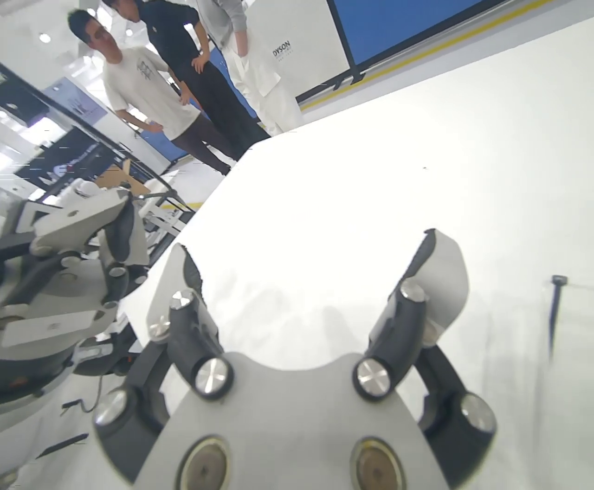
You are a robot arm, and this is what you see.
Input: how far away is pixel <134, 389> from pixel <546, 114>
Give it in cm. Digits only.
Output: 36.5
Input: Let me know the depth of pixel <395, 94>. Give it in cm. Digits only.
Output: 38.9
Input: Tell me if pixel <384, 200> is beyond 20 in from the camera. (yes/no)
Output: No.
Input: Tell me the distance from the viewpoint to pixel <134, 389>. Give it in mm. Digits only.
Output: 64
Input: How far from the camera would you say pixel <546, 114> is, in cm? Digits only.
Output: 20.6
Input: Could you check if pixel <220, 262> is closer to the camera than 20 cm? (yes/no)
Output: No.
